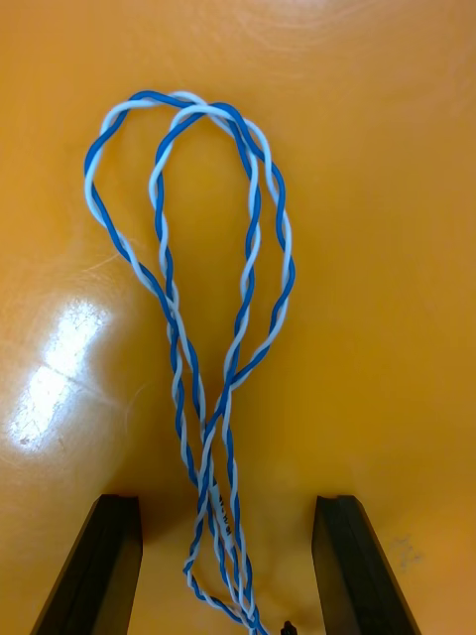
Operator: What depth does the camera see point x=300, y=508 at?
Robot: 9.9 centimeters
Operator: How far does point x=271, y=140 lie from the point of view of this shot?
Robot: 7.0 centimeters
Operator: Estimate the camera's range to point x=38, y=324.
Robot: 8.3 centimeters
